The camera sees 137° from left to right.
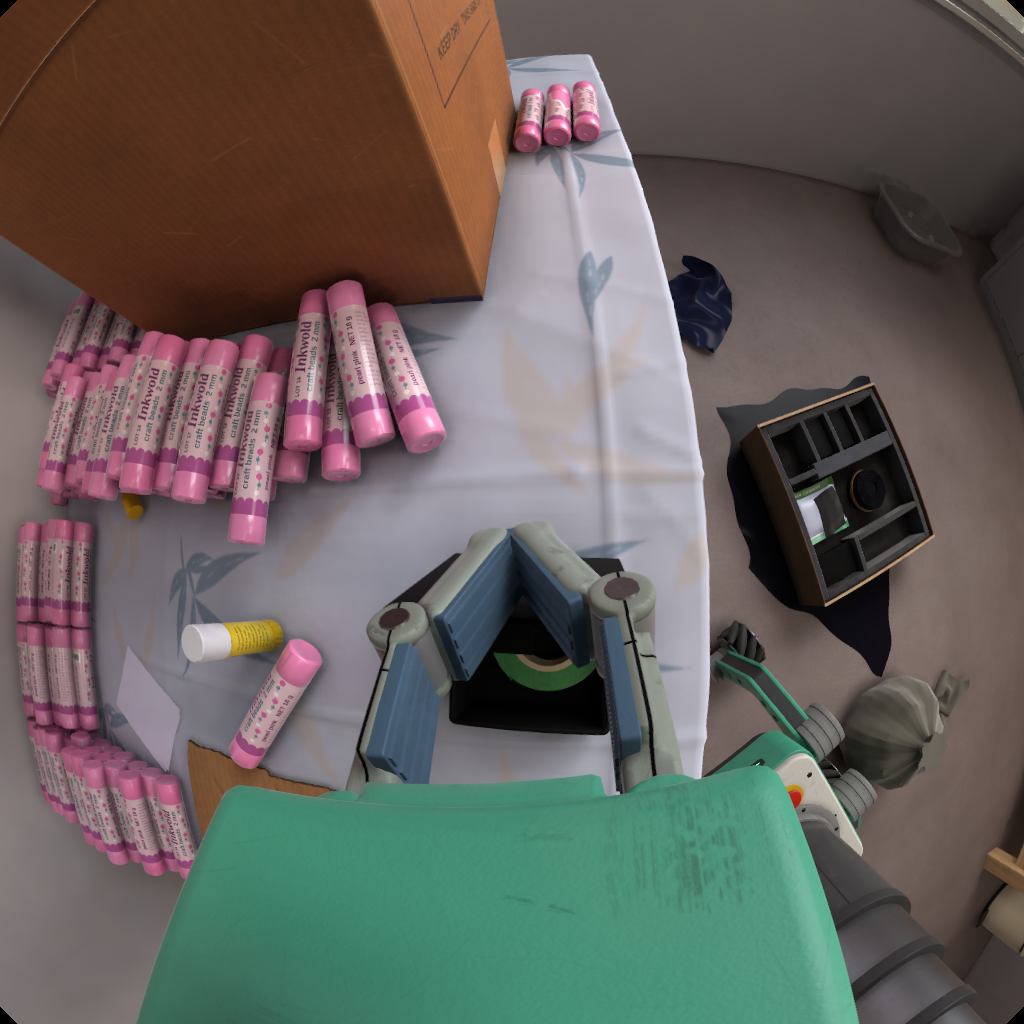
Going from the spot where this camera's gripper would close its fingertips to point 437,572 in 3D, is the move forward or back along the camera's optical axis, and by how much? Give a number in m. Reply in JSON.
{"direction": "forward", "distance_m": 0.053}

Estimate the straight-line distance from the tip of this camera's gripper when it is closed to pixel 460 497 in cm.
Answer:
14.3

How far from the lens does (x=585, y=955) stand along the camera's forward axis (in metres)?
0.022

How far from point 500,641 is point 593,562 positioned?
3.30 inches

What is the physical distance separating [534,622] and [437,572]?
6.6 cm

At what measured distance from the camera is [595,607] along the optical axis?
0.286 feet

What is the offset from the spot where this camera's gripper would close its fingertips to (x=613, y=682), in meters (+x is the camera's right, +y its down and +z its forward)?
(0.016, 0.012, -0.058)

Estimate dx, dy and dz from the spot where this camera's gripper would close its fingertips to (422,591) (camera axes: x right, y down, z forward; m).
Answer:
(-0.034, 0.011, 0.026)

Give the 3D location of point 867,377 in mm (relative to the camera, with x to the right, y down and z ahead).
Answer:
(996, -377, 870)

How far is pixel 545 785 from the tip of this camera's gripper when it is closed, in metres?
0.083

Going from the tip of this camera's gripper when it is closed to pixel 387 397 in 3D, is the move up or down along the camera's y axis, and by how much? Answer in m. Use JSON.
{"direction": "up", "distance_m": 0.097}

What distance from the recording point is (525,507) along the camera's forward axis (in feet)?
0.838

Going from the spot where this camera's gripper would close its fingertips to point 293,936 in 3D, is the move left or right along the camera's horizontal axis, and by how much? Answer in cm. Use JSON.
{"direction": "left", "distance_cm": 2.3}

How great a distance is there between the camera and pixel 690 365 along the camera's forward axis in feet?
3.115

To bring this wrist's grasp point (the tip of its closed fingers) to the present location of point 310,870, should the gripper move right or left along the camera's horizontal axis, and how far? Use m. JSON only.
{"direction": "left", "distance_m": 0.023}

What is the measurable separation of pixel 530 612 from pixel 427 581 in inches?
2.02

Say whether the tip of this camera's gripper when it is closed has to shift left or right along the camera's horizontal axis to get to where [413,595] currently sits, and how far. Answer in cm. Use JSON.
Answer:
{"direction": "left", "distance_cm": 3.6}

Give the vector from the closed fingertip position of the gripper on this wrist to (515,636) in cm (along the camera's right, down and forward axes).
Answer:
(0.0, 2.0, -0.1)

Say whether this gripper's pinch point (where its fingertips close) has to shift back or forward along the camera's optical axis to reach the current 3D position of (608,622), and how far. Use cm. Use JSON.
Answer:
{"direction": "back", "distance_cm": 4.4}

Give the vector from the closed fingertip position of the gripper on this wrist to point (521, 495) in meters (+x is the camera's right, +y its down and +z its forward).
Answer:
(0.004, -0.027, 0.131)
